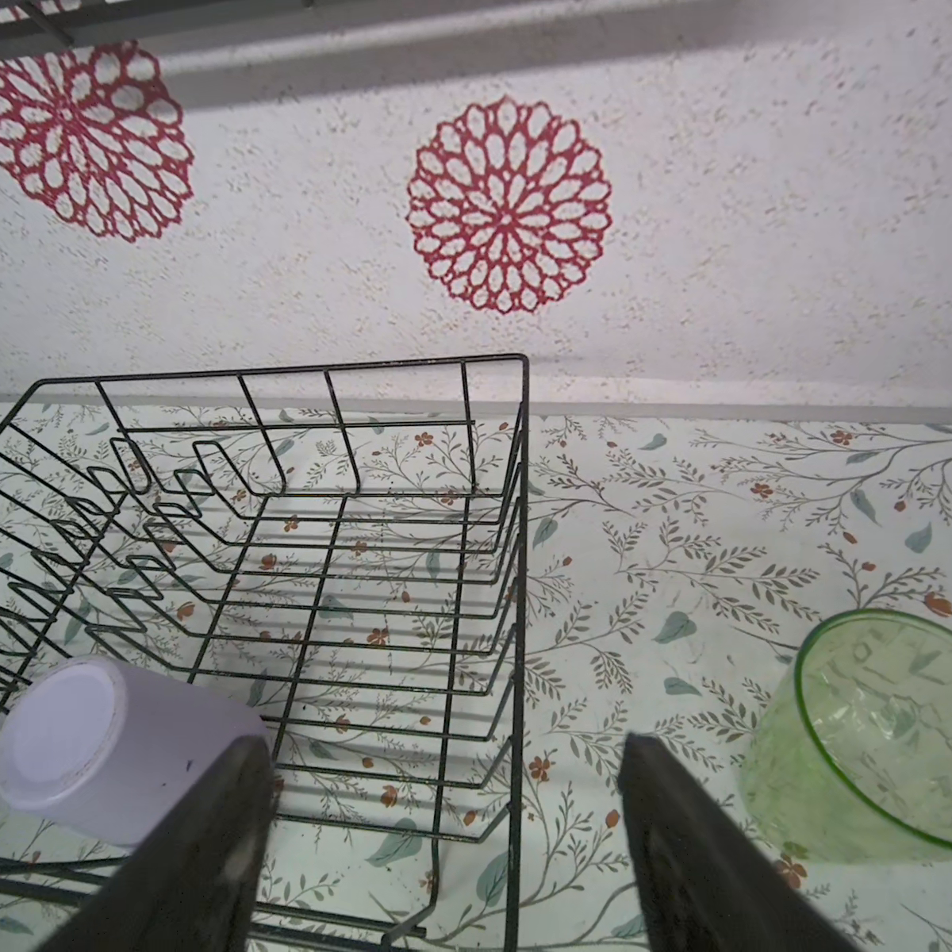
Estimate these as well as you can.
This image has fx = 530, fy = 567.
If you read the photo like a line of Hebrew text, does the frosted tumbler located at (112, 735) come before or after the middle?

After

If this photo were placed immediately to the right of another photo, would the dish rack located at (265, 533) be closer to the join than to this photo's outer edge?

Yes

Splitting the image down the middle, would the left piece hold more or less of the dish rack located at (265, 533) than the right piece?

More

